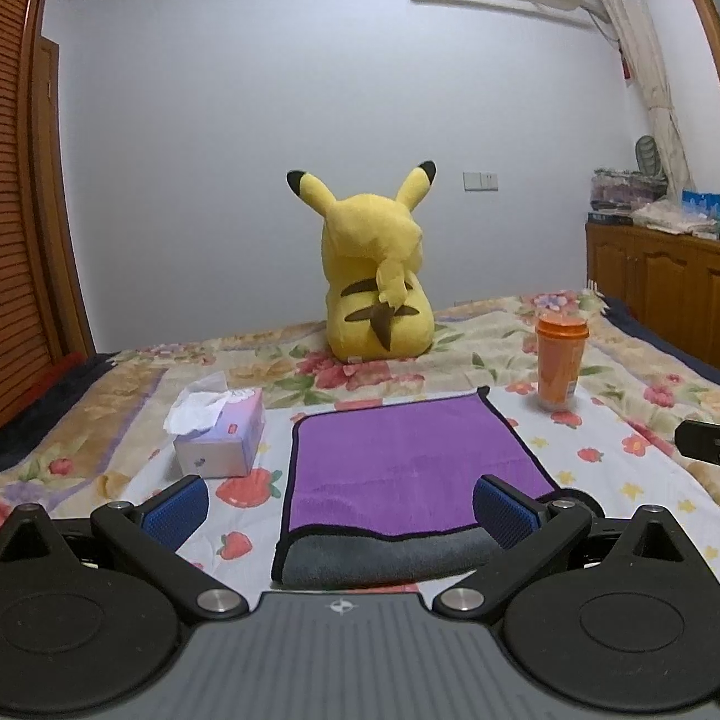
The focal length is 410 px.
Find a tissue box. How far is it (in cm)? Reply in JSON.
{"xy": [224, 451], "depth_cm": 48.6}
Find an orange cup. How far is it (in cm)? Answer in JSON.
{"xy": [562, 336], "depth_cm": 51.8}
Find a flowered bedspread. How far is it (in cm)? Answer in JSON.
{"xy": [88, 458], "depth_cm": 56.5}
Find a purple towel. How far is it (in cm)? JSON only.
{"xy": [387, 476], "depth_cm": 47.1}
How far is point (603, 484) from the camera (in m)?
0.398
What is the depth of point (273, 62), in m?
1.437
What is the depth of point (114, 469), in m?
0.551
